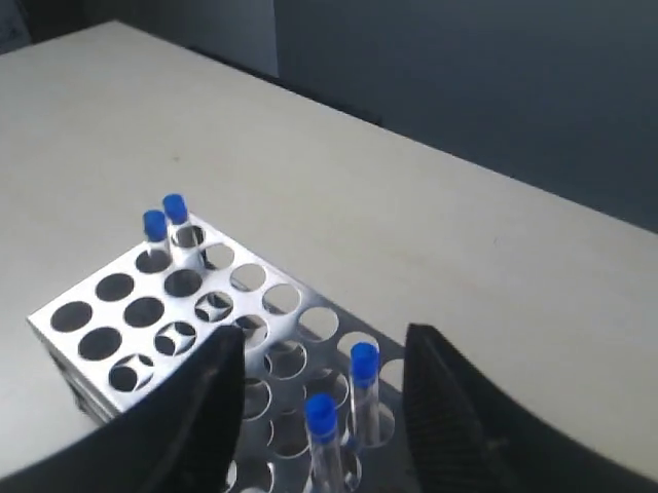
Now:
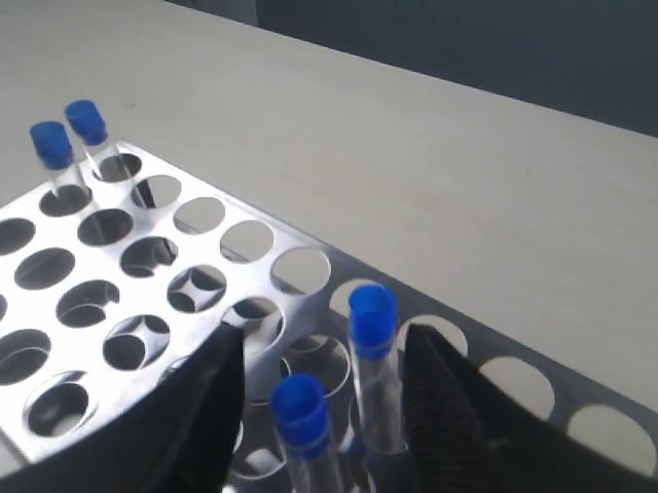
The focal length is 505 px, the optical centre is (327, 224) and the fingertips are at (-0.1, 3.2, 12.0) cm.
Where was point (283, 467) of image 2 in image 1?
[304, 452]
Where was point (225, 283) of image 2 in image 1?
[265, 328]
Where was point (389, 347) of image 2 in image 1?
[373, 380]
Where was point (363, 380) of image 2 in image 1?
[356, 400]
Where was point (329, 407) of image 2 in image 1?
[337, 413]
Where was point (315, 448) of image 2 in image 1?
[327, 437]
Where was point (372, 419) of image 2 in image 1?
[361, 425]
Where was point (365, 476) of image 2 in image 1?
[355, 461]
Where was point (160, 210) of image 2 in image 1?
[220, 271]
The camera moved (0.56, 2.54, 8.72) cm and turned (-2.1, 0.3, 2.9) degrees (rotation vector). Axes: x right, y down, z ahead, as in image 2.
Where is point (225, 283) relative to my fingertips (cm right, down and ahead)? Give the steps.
Same point in image 1: (265, 328)
Lens distortion: small
Corrected for the turn = (265, 328) rotated by (2.1, -0.3, -2.9) degrees = (268, 312)
Shift in x = 268 - 225 = 43 px
Pixels from centre = 268 - 327 = -59 px
Depth = (focal length × move right - pixels from centre × move ahead) / shift = (505 × 0.56 - (-59) × 8.72) / 43 = (282.8 - (-514.48)) / 43 = 797.28 / 43 = 18.5 cm
Right of the camera = (x - centre x) × depth / focal length = (225 - 327) × 18.5 / 505 = -3.7 cm
Down from the camera = (y - centre y) × depth / focal length = (283 - 224) × 18.5 / 505 = 2.2 cm
Offset = (right, down, depth) - fingertips = (-3.7, 2.2, 18.5) - (-0.1, 3.2, 12.0) = (-3.6, -1.0, 6.5) cm
Between the fingers? no
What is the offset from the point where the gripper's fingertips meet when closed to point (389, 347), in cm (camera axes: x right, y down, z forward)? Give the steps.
Same point in image 1: (373, 380)
Lens distortion: small
Corrected for the turn = (373, 380) rotated by (2.1, -0.3, -2.9) degrees = (377, 357)
Shift in x = 377 - 389 = -12 px
Pixels from centre = 377 - 327 = 50 px
Depth = (focal length × move right - pixels from centre × move ahead) / shift = (505 × 0.56 - 50 × 8.72) / (-12) = (282.8 - 436) / (-12) = -153.2 / (-12) = 12.8 cm
Right of the camera = (x - centre x) × depth / focal length = (389 - 327) × 12.8 / 505 = 1.6 cm
Down from the camera = (y - centre y) × depth / focal length = (347 - 224) × 12.8 / 505 = 3.1 cm
Offset = (right, down, depth) - fingertips = (1.6, 3.1, 12.8) - (-0.1, 3.2, 12.0) = (1.7, -0.1, 0.8) cm
Between the fingers? maybe
